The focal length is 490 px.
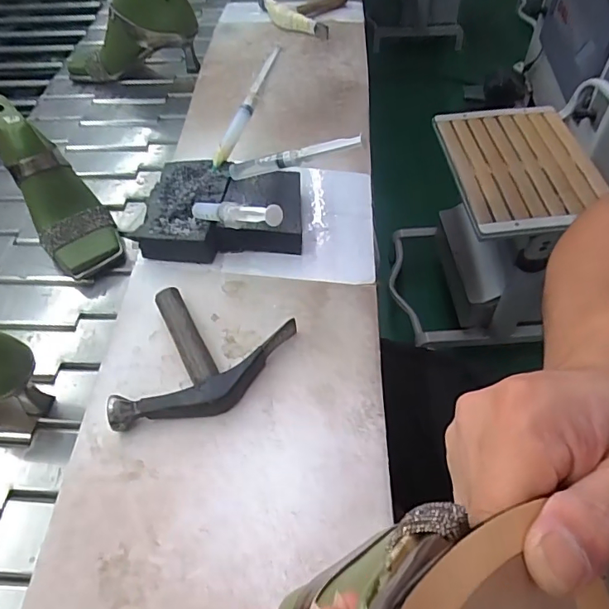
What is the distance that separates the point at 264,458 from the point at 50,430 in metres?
0.227

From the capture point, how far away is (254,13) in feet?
2.819

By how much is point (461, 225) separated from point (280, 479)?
3.267ft

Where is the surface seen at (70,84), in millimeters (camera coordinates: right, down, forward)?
(-410, -385, 858)

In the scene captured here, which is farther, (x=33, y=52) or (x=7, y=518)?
(x=33, y=52)

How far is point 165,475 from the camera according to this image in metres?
0.379

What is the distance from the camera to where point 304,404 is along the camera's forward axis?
1.355 feet

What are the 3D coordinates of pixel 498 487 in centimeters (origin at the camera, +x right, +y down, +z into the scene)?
(6.8, 6.4, 17.1)

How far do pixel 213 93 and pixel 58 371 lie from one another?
43.8cm

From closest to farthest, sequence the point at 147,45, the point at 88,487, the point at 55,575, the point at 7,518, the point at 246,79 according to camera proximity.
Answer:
the point at 55,575 → the point at 88,487 → the point at 7,518 → the point at 246,79 → the point at 147,45

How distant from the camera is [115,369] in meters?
0.437

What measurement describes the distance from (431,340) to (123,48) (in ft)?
2.846

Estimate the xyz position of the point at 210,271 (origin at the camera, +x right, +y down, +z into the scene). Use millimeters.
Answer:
(-96, -33, 501)

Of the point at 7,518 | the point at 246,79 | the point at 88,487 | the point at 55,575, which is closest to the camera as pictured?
the point at 55,575

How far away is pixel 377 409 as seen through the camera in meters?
0.406

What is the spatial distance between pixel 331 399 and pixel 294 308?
0.331ft

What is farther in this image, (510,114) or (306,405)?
(510,114)

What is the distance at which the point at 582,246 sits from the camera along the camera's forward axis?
1.170ft

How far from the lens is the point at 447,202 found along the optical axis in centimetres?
213.9

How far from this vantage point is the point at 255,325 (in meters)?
0.460

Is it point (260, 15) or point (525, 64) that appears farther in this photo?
point (525, 64)

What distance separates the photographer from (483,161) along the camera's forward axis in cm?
101.1

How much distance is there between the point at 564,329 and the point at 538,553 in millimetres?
164
